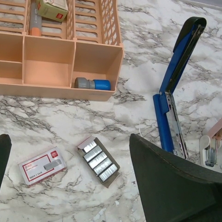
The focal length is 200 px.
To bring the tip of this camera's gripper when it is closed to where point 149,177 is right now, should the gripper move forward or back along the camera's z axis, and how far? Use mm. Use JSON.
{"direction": "back", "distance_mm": 32}

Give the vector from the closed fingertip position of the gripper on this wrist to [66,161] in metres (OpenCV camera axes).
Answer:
(-0.045, 0.065, 0.186)

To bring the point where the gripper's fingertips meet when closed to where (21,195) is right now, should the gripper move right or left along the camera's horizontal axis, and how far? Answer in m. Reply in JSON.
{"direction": "left", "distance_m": 0.106}

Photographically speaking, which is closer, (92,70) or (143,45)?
(92,70)

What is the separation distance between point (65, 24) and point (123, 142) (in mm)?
280

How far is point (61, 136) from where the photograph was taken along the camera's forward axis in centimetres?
34.4

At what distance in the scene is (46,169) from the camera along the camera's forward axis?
0.989 feet

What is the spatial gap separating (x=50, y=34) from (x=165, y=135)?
311 mm

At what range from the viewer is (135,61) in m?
0.463

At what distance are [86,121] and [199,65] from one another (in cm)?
32.7

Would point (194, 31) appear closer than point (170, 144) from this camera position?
Yes

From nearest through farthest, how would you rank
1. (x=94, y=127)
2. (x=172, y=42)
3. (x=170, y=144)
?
1. (x=94, y=127)
2. (x=170, y=144)
3. (x=172, y=42)

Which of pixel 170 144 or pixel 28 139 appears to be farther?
pixel 170 144

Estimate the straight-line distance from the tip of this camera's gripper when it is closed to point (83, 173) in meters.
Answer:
0.208

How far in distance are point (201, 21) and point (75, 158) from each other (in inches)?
12.04

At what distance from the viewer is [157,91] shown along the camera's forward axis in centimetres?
45.3

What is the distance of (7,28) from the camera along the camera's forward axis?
381 mm

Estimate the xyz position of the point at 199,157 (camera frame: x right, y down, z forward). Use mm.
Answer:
(173, 92, 429)

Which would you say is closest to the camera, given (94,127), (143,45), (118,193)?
(118,193)

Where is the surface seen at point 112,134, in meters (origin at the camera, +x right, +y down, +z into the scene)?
(0.002, 0.044, 0.380)

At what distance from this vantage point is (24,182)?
0.296 m

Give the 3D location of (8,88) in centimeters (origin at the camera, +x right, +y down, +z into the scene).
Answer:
(-17.3, -3.8, 31.5)

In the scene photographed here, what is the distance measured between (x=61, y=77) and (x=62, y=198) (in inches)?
8.17

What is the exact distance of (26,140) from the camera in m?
0.319

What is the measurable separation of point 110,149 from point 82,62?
17.0 cm

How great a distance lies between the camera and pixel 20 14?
0.401m

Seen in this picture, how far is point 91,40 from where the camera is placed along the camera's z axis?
43.9cm
